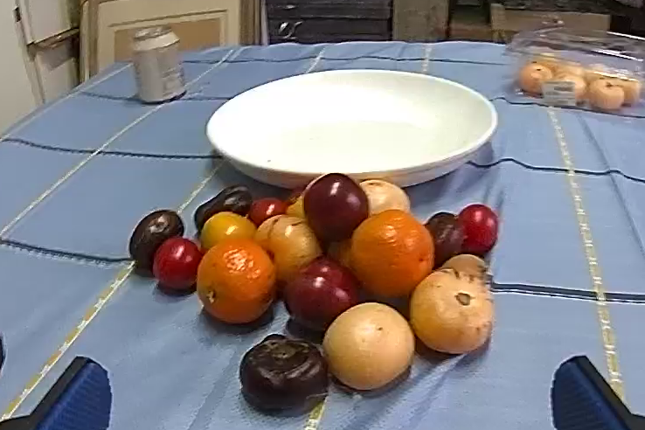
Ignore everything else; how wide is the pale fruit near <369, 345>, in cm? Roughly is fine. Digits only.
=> 4
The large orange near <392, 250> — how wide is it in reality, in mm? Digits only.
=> 45
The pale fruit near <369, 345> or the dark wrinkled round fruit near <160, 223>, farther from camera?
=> dark wrinkled round fruit
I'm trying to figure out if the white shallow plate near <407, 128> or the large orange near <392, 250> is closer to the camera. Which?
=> large orange
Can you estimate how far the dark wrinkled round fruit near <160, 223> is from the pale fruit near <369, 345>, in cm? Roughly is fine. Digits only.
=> 17
